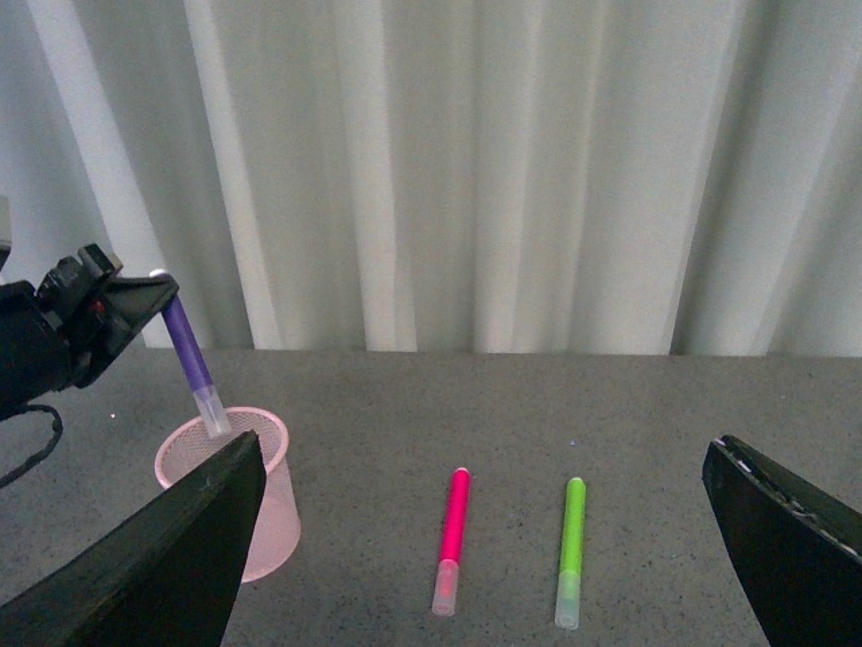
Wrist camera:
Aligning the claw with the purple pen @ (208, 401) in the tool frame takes 16 cm left and 15 cm down.
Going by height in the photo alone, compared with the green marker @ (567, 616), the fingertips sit higher.
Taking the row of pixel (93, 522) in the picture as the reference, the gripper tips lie above it.
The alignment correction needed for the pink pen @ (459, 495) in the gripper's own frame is 1 cm right and 27 cm down.
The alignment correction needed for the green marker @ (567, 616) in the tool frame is 8 cm right and 27 cm down.
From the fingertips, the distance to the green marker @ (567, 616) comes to 32 cm.
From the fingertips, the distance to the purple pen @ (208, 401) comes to 30 cm.
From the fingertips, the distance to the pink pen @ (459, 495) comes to 36 cm.
